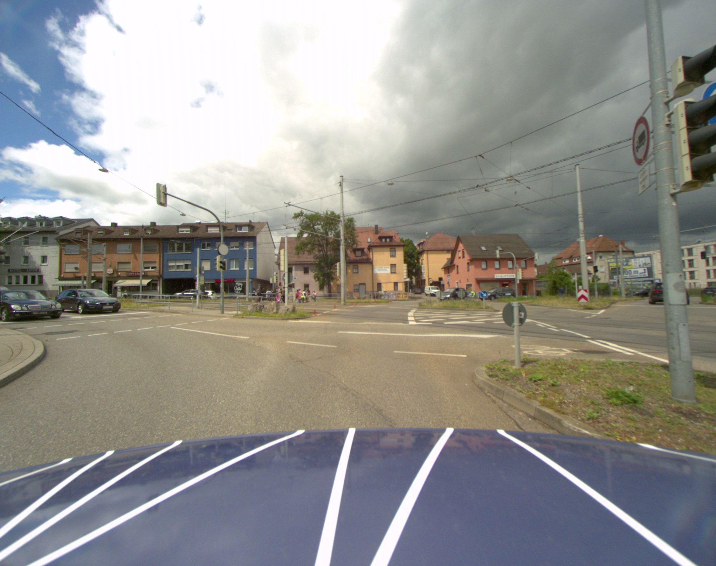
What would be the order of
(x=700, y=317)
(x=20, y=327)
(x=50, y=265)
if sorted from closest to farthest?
(x=20, y=327), (x=700, y=317), (x=50, y=265)

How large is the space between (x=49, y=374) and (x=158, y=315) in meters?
12.2

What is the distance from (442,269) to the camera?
71.7m

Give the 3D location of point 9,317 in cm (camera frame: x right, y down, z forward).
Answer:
(-1544, 151, 1253)

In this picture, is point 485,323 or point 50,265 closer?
point 485,323

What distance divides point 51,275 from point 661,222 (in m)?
64.0

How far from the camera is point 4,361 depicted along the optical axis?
6.10m

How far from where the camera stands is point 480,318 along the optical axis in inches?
562

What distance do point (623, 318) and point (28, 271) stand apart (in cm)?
6911

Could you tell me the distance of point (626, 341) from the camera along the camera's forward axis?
8329 millimetres

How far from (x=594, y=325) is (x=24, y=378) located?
16.9m

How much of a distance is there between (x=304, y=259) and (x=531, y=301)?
101 ft

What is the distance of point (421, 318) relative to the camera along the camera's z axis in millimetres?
14203

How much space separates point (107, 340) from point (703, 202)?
13.2 meters

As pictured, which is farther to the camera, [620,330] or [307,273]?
[307,273]

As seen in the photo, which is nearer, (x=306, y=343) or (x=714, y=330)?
(x=306, y=343)

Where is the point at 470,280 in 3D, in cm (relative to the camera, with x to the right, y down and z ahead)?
(1853, -34, 4786)

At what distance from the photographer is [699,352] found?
22.9 feet

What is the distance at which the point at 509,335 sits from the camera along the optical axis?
4.65 m

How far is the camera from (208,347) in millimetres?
8026

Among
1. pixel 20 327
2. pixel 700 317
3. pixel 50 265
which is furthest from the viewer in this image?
pixel 50 265

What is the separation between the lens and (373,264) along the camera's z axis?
148 ft

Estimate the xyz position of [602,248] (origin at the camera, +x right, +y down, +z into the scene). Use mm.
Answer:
(59483, -8274, 71483)
